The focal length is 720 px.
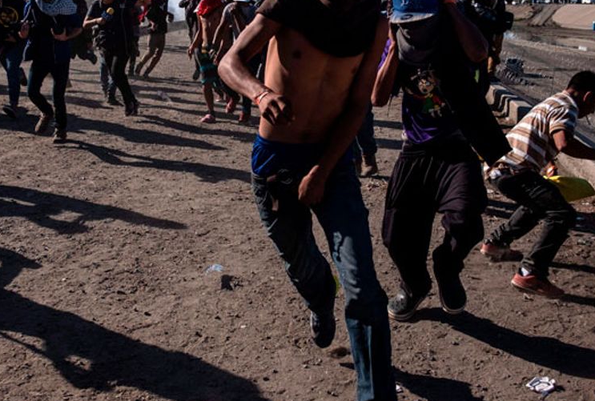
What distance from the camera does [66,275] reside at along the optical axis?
4.72 metres

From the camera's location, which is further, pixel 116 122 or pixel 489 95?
pixel 489 95

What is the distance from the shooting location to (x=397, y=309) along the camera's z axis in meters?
4.26

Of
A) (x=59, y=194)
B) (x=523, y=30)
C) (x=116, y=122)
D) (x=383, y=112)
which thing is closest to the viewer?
(x=59, y=194)

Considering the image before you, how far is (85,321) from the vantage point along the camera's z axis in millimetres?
4075

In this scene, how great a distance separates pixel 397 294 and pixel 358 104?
1808mm

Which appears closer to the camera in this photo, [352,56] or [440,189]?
[352,56]

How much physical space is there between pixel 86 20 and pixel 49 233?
5.96 m

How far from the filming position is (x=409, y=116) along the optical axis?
409 cm

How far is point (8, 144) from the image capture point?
28.0 feet

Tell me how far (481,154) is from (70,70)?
14.4 m

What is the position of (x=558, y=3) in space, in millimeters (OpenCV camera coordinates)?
(26299, -19960, 74138)

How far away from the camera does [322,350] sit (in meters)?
3.85

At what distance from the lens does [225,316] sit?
167 inches

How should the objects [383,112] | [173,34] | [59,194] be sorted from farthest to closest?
[173,34]
[383,112]
[59,194]

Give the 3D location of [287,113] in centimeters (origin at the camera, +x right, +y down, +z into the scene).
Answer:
(-3, -31, 253)

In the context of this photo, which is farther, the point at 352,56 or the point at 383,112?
the point at 383,112

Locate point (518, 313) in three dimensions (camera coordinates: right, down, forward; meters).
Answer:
(1.31, 0.67, 4.45)

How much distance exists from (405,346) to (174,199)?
3.31 metres

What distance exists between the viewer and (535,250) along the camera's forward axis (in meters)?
4.67

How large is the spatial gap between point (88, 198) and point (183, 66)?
13.1 m

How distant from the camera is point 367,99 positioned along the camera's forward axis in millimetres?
3069

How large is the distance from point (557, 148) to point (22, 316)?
3.38 meters
